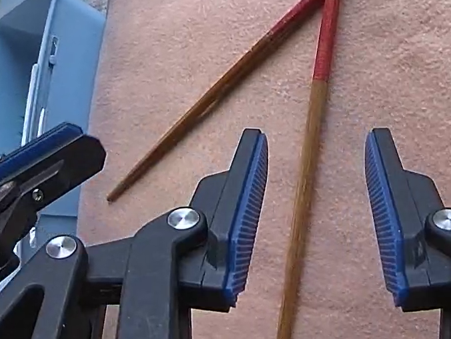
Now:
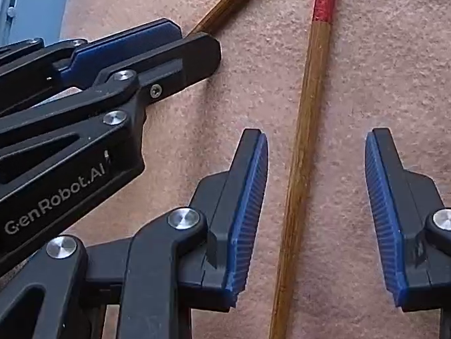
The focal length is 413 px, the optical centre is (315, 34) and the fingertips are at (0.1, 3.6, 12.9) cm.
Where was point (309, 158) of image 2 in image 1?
[310, 183]
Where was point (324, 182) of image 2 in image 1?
[321, 203]
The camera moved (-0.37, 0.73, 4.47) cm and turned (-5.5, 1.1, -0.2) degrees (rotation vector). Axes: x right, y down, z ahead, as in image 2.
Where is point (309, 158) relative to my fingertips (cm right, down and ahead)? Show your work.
Match in image 1: (310, 183)
Lens distortion: too large to triangulate
Depth ≈ 13.8 cm
Right of the camera ≈ -0.2 cm
Down from the camera ≈ 4.3 cm
From the fingertips = (right, down, depth) - fingertips = (-0.2, 4.3, 13.8) - (0.1, 3.6, 12.9) = (-0.3, 0.7, 0.9) cm
Is that point where the fingertips would close? maybe
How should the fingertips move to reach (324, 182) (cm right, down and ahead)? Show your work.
Match in image 1: (321, 203)
Lens distortion: too large to triangulate
Depth ≈ 13.5 cm
Right of the camera ≈ 0.3 cm
Down from the camera ≈ 5.1 cm
From the fingertips = (right, down, depth) - fingertips = (0.3, 5.1, 13.5) - (0.1, 3.6, 12.9) = (0.2, 1.5, 0.6) cm
Is that point where the fingertips would close? maybe
